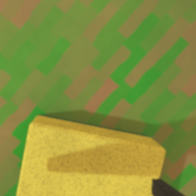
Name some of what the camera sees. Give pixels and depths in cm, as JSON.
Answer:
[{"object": "sponge", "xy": [89, 172], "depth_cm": 17.2}]

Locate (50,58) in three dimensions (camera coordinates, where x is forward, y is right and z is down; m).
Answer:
(0.196, -0.043, -0.035)

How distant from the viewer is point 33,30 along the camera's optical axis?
0.191 metres

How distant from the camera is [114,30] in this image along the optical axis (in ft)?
0.656

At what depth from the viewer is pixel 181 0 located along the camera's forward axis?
0.204 m

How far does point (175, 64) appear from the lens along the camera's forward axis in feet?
0.688

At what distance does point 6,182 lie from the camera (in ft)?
0.667

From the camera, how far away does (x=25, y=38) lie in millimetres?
191

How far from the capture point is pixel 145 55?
0.675 feet

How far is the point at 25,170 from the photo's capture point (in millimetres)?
166
